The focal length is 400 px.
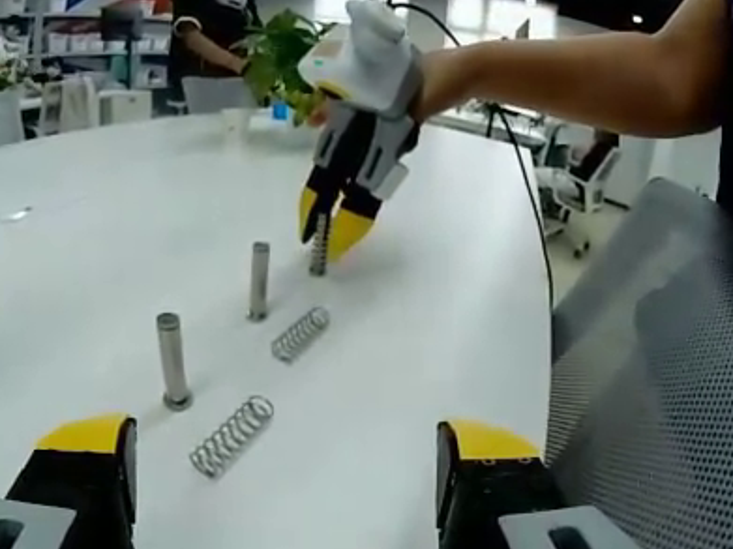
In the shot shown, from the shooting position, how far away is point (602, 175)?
302.4 cm

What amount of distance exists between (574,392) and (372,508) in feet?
0.668

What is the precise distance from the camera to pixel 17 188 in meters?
0.426

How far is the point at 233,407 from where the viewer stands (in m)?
0.203

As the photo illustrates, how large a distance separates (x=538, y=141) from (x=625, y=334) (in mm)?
3579

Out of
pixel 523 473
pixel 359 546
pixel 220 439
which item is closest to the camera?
pixel 523 473

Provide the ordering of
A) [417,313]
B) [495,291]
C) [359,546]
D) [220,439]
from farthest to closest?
[495,291]
[417,313]
[220,439]
[359,546]

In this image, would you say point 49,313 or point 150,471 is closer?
point 150,471

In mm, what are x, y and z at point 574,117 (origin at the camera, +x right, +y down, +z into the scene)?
(199, -137, 312)

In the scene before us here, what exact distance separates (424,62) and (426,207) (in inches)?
12.82

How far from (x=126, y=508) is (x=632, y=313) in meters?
0.332

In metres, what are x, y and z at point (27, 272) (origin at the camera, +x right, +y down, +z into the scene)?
(-0.297, 0.006, 0.258)

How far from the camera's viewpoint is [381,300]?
1.092ft

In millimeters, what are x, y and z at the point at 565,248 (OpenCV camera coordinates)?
(1807, -196, 3265)

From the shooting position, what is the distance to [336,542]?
145mm

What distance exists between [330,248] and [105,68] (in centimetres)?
443.4

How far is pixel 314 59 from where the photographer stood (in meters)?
0.250

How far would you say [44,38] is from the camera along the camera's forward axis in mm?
2669

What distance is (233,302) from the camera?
0.963 ft

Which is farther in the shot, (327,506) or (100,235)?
(100,235)

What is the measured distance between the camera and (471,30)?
13.988 feet

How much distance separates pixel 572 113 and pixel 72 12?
16.485ft

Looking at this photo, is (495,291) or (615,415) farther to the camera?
(495,291)
